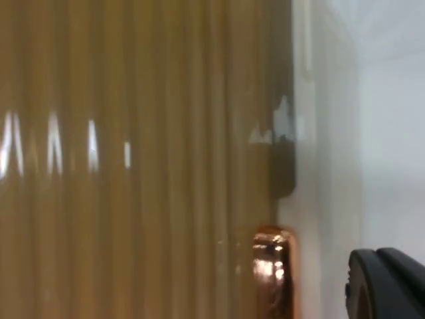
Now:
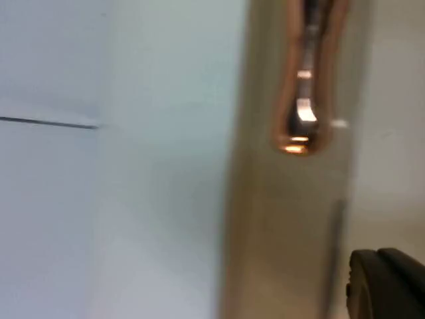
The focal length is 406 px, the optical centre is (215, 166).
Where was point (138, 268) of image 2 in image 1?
out of view
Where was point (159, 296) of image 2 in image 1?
out of view
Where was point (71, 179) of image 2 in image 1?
out of view
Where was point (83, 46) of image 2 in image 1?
out of view
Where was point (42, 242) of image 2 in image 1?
out of view
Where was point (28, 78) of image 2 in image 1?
out of view
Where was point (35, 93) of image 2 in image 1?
out of view
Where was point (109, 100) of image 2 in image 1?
out of view
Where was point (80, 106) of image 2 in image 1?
out of view
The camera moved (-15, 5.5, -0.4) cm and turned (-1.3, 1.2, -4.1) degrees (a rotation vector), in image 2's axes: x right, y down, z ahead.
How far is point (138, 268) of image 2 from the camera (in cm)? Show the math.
In image 1: out of view, so can't triangulate
Depth by eye ≈ 46.6 cm
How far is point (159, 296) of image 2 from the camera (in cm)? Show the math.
In image 1: out of view, so can't triangulate
Depth by eye ≈ 45.0 cm
